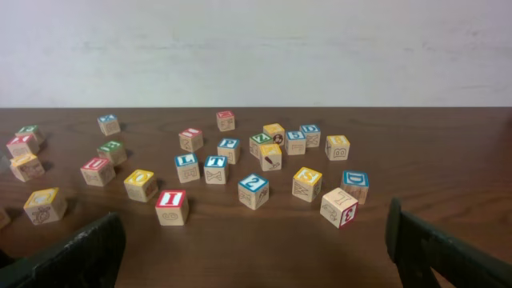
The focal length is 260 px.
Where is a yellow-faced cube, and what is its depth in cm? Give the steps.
Pixel: (45, 206)
Edge pixels: (42, 190), (48, 222)
Size in the image = √((48 - 42)² + (222 - 190)²) = 33 px
Actual size ≈ 4.0 cm
Distance from the camera = focal length × actual size / size in the image = 260 × 4.0 / 33 = 31.5 cm
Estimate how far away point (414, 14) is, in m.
0.52
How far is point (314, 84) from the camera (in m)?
0.60
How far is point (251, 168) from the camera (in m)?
0.42
